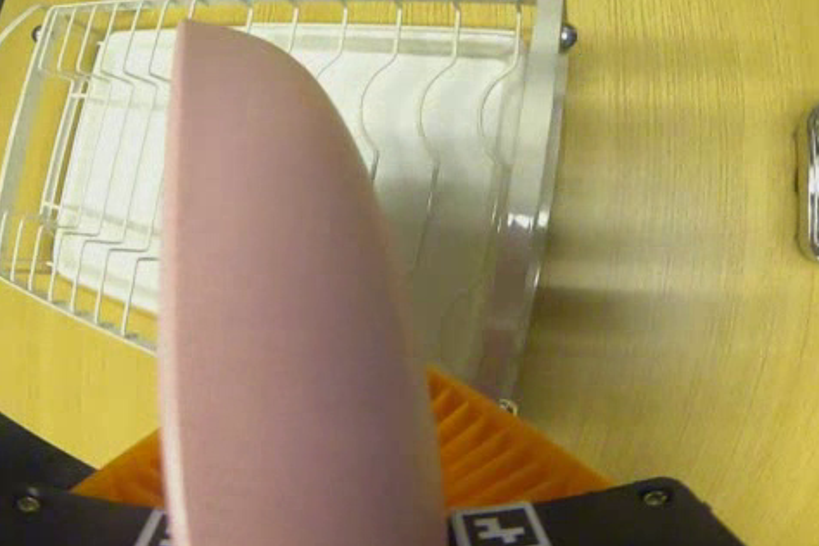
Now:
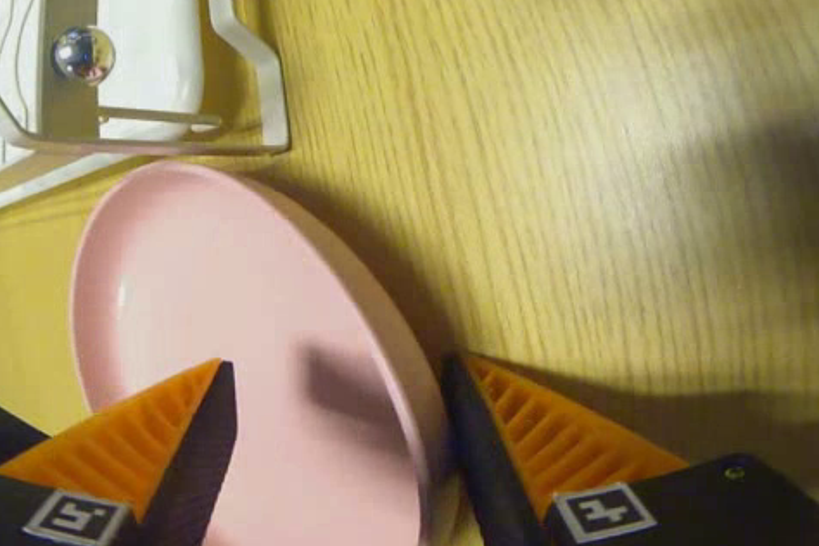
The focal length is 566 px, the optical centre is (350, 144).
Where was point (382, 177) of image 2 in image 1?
[564, 435]
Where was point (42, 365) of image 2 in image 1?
[134, 427]
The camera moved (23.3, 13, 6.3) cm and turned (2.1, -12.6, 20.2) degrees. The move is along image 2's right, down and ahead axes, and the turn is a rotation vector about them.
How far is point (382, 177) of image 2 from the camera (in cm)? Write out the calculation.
Match in image 1: (564, 435)
Lens distortion: too large to triangulate
Depth by eye ≈ 16.6 cm
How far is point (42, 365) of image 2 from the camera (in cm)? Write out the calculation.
Match in image 1: (134, 427)
Lens distortion: too large to triangulate
Depth by eye ≈ 33.4 cm
